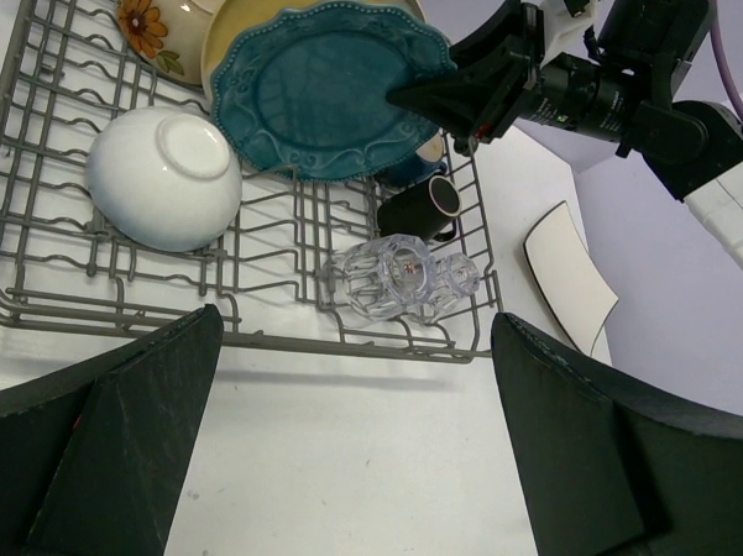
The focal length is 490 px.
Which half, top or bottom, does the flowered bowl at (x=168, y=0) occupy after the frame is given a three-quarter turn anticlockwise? top
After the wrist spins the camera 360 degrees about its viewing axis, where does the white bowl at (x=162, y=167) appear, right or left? left
